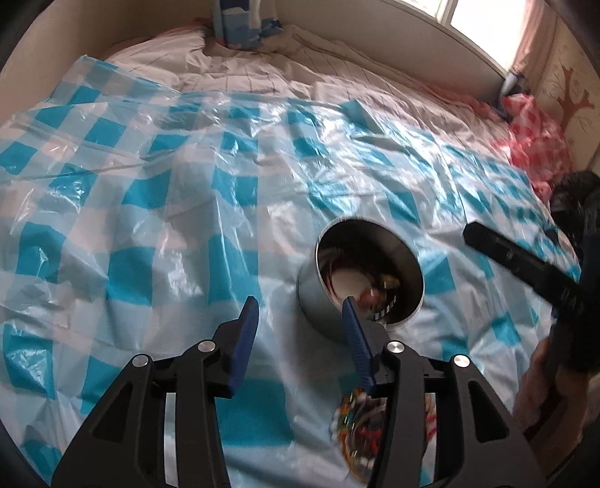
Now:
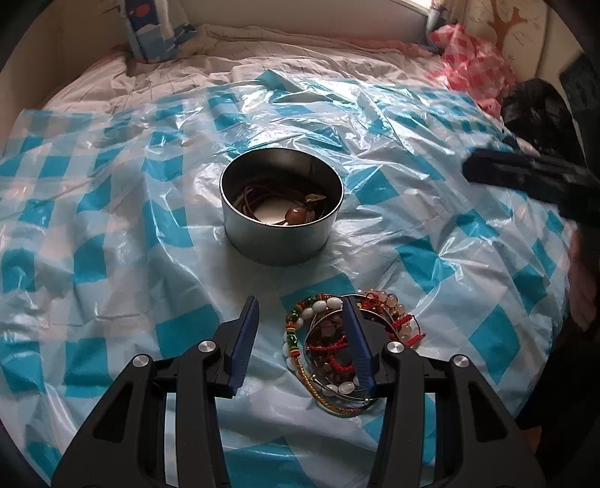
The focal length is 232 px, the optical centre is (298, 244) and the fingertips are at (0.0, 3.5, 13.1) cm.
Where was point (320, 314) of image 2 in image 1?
[372, 404]
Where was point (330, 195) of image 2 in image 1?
[408, 287]
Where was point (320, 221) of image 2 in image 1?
[402, 324]
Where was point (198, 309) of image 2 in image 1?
[265, 381]
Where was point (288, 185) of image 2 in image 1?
[368, 258]
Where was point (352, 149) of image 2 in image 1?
[424, 223]
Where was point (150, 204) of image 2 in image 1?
[221, 238]
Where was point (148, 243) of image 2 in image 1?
[212, 285]
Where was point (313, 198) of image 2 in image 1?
[390, 283]
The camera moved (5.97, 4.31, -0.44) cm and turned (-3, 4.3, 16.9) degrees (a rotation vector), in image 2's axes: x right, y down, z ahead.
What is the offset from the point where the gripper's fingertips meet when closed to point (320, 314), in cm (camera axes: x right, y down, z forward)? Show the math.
In image 1: (372, 404)
Lens distortion: too large to triangulate
Estimated depth ≈ 14.9 cm
Right of the camera ≈ 1.5 cm
Down from the camera ≈ 4.7 cm
Offset = (right, down, depth) − fingertips = (1.5, 4.7, 14.9) − (0.0, 3.5, 13.1) = (1.5, 1.2, 1.8) cm
Is that point where the fingertips would close? maybe
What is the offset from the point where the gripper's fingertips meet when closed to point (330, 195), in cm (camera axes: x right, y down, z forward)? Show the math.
In image 1: (408, 287)
Lens distortion: too large to triangulate
Estimated depth ≈ 19.6 cm
Right of the camera = (x − centre x) × depth ÷ focal length = (330 − 298) × 19.6 ÷ 232 = 2.7 cm
Down from the camera = (y − centre y) × depth ÷ focal length = (195 − 244) × 19.6 ÷ 232 = -4.1 cm
Offset = (right, down, depth) − fingertips = (2.7, -4.1, 19.6) − (0.0, 3.5, 13.1) = (2.7, -7.6, 6.5) cm
Is that point where the fingertips would close? no
